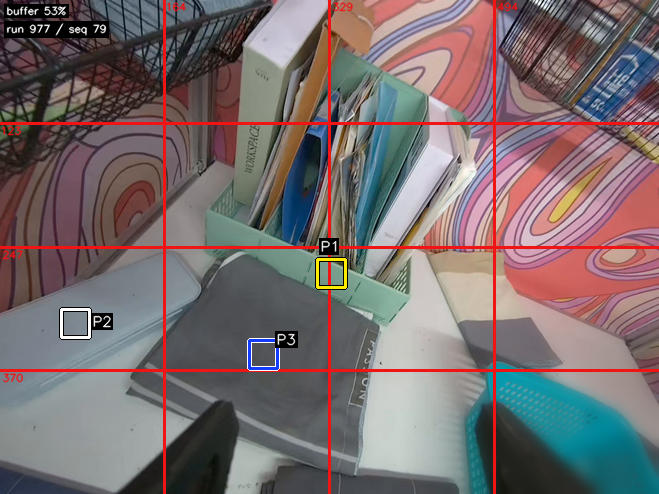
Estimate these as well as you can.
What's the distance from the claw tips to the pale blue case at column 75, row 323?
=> 15.0 inches
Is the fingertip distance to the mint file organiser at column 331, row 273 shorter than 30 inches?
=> yes
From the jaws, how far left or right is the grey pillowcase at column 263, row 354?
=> 5.0 inches to the left
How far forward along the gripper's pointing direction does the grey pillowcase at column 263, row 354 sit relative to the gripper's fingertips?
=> 9.3 inches
